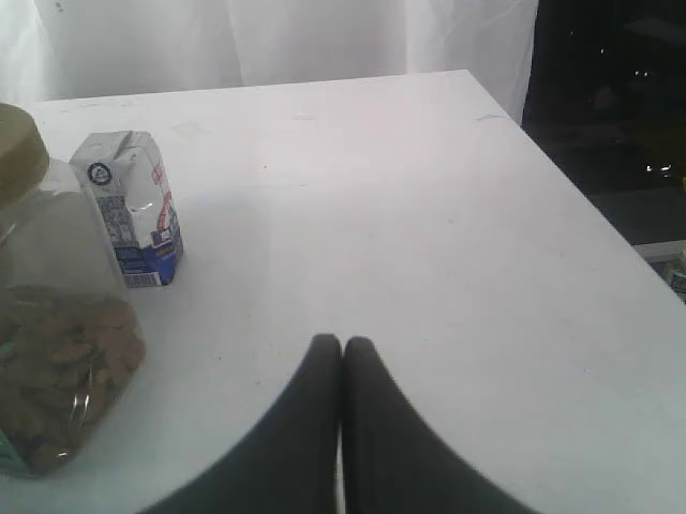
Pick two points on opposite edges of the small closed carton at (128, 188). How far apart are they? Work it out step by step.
Physical size ≈ 11.2 cm
Edges: (104, 132), (170, 283)
Size in pixels = √((170 - 104)² + (283 - 132)²) = 165 px
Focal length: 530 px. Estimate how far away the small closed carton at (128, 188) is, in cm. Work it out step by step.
Distance = focal length × physical size / size in pixels = 530 × 11.2 / 165 = 36.0 cm
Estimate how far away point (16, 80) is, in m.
0.755
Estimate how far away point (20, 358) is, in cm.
24.4
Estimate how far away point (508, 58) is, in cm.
77.0
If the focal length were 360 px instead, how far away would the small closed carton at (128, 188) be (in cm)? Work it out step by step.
Distance = focal length × physical size / size in pixels = 360 × 11.2 / 165 = 24.4 cm
